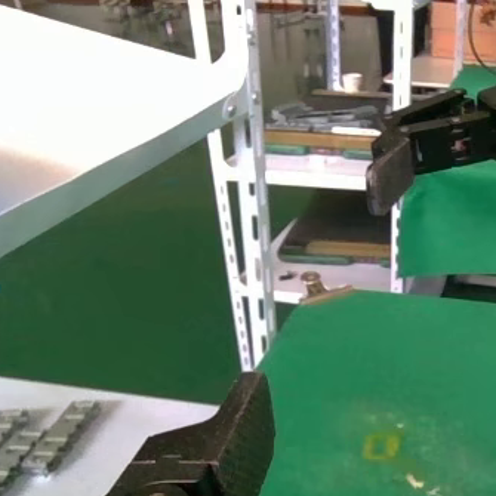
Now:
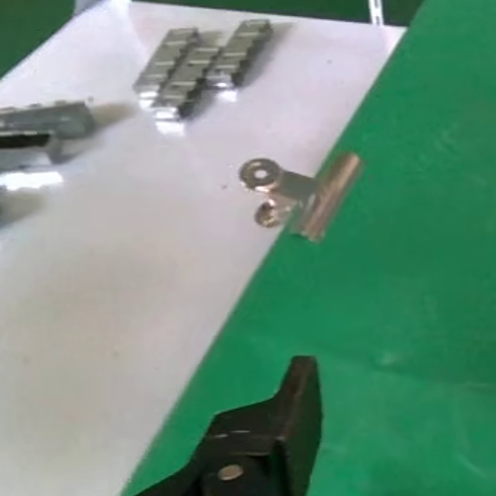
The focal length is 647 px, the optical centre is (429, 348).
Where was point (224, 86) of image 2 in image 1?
[38, 473]
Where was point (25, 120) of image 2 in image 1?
out of view
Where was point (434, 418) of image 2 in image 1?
out of view
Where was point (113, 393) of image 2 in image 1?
out of view
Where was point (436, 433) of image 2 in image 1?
out of view
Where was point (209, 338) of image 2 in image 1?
out of view
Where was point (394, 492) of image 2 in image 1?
out of view
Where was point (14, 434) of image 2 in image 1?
out of view
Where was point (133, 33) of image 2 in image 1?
out of view
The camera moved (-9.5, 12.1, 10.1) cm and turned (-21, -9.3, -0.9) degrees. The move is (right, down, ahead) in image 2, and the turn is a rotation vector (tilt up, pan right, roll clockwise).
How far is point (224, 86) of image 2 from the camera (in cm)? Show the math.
Match in image 1: (38, 473)
Lens distortion: small
With the camera's turn undone = (38, 473) rotated by (21, 9.3, 0.9) degrees = (171, 227)
Disparity in y = 227 - 86 = 141 px
Pixels from centre = 227 - 348 = -121 px
Depth = (focal length * move down - pixels from centre * move ahead) / disparity = (647 * 12.1 - (-121) * 10.1) / 141 = (7828.7 - (-1222.1)) / 141 = 9050.8 / 141 = 64.2 cm
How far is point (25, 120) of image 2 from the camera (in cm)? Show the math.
Match in image 1: out of view, so can't triangulate
Estimated depth: about 58.0 cm
